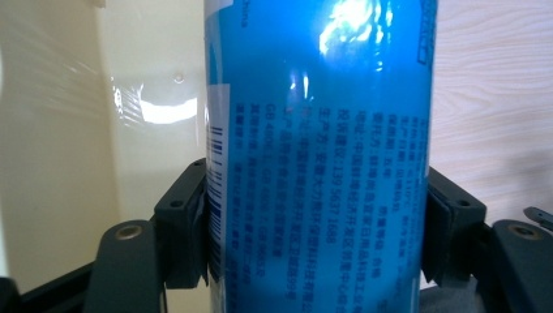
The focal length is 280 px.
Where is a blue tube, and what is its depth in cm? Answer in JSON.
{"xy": [320, 64], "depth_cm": 5.8}
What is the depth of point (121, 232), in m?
0.066
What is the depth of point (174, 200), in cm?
7.3
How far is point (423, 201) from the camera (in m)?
0.070
